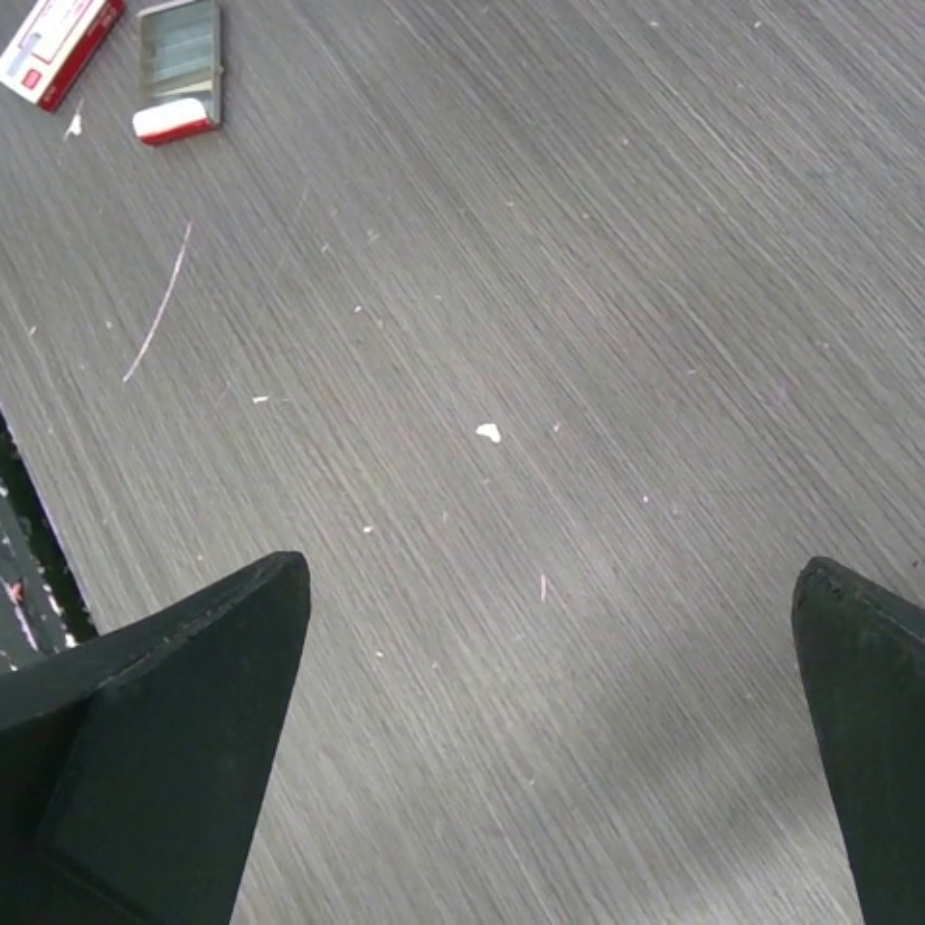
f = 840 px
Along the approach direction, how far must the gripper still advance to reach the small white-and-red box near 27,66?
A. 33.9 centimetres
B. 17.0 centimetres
A
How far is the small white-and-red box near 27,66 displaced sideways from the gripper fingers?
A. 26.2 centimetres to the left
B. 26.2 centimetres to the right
A
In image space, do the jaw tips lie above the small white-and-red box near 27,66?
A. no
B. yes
A
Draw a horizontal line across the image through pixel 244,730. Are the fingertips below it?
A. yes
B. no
B
